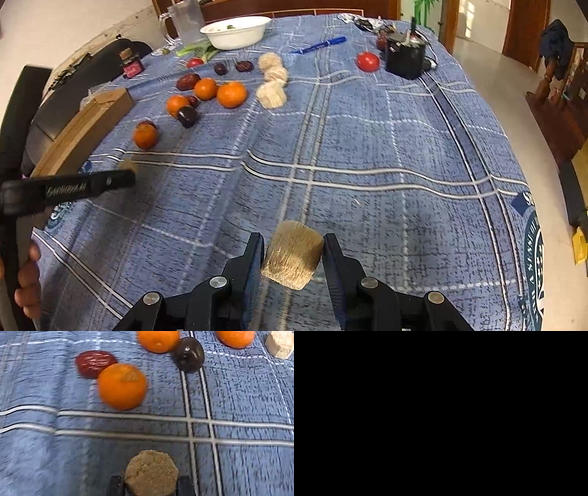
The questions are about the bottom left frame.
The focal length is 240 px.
Find the distance between the blue plaid tablecloth at (x=268, y=400) and the camera. -> 18.0 cm.
open gripper how much for the dark round plum at (x=189, y=354)? -> 2.5 cm.
